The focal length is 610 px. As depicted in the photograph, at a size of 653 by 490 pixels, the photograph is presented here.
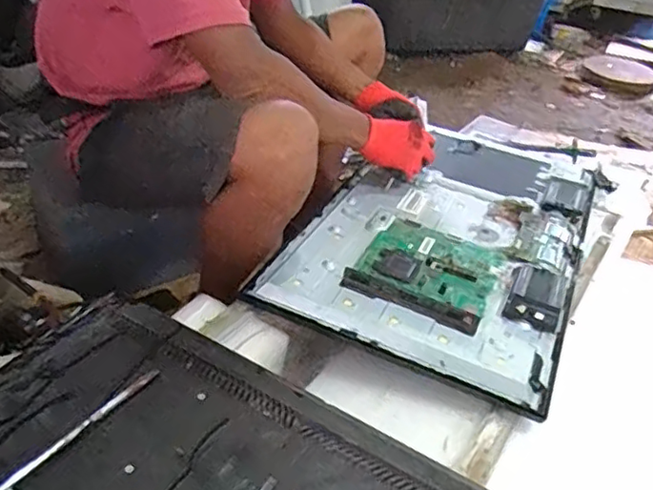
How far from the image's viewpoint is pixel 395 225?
99.7 cm

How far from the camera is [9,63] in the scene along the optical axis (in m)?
1.551

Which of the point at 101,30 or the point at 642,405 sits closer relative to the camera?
the point at 642,405

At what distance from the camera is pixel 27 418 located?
22.50 inches

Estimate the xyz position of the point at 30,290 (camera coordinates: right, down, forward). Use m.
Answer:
(-0.487, 0.075, 1.005)

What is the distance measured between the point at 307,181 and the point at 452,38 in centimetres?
196.4

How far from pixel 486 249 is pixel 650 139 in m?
1.456

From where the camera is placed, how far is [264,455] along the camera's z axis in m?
0.569

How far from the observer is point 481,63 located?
8.289ft

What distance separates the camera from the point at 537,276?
911 mm

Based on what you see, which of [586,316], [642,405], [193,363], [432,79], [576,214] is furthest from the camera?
[432,79]

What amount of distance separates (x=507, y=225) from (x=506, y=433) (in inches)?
16.27

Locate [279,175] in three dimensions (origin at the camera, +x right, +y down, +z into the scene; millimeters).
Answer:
(-61, -90, 793)

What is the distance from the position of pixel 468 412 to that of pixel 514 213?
44.8cm

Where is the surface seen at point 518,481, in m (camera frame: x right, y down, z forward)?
(0.214, 0.264, 0.680)

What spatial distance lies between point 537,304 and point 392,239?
0.773ft

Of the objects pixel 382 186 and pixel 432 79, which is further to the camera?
pixel 432 79

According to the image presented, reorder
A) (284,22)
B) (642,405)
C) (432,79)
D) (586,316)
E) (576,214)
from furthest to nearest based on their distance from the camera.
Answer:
(432,79)
(284,22)
(576,214)
(586,316)
(642,405)

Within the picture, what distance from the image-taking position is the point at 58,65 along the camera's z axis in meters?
1.011

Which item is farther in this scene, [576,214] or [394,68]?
[394,68]

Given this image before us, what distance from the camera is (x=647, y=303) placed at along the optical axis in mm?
965

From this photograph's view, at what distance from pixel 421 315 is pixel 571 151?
2.308 ft

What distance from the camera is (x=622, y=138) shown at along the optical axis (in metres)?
2.080
